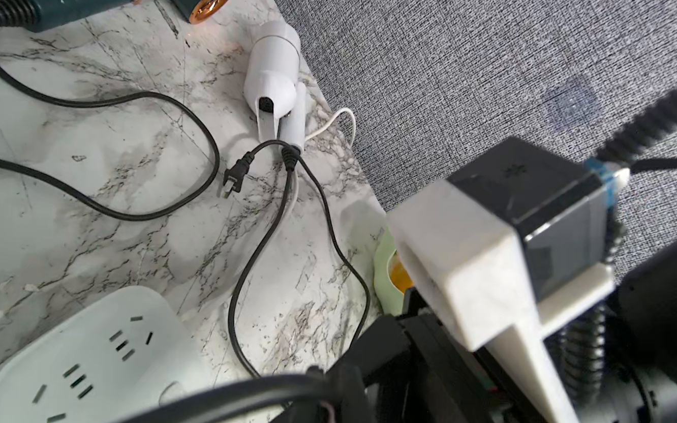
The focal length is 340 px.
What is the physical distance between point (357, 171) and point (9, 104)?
46.7 cm

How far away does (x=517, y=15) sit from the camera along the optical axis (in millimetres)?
519

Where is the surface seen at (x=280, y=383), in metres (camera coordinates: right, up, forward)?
(-0.012, -0.033, 0.072)

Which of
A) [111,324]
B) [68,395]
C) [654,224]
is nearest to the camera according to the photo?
[68,395]

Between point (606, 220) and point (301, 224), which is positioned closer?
point (606, 220)

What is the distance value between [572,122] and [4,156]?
2.202ft

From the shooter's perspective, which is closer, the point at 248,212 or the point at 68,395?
the point at 68,395

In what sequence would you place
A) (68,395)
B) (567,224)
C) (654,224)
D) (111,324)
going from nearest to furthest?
(567,224) → (68,395) → (111,324) → (654,224)

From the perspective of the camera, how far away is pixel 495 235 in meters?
0.076

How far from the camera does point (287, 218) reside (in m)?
0.396

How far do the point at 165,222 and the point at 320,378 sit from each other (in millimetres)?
233

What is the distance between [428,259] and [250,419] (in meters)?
0.256

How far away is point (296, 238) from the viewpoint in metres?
0.399

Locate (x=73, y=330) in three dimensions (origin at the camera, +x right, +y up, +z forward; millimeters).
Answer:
(-139, -58, 175)

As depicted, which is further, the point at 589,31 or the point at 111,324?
the point at 589,31

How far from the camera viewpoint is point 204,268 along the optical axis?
285 mm

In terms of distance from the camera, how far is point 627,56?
0.493m

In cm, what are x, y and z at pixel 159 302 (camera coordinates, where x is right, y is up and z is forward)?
(-11.5, -5.4, 21.6)

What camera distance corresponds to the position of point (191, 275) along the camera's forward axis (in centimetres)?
27.3

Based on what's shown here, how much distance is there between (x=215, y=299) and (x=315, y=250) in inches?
6.14

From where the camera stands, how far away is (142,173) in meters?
0.266

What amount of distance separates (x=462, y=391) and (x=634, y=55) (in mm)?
593

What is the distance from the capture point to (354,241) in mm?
507
